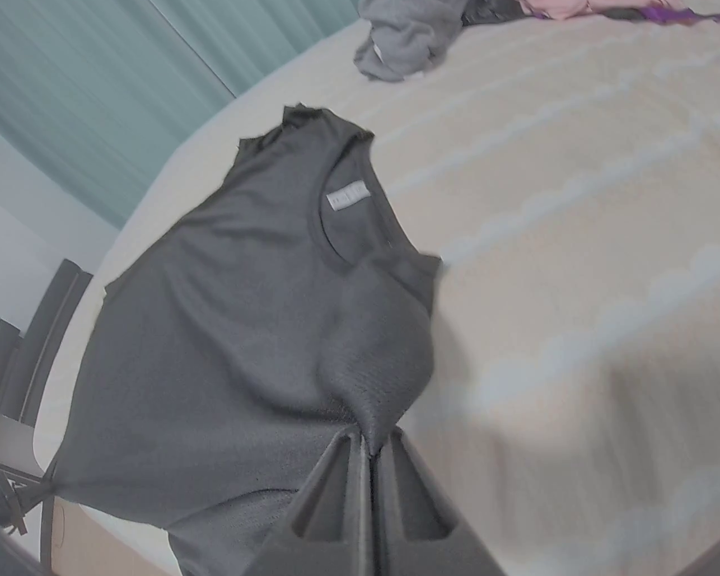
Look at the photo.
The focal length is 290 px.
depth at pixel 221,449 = 0.16 m
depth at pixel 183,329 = 0.24 m
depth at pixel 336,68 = 0.51 m
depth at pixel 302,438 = 0.14 m
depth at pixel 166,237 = 0.42 m
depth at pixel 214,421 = 0.17 m
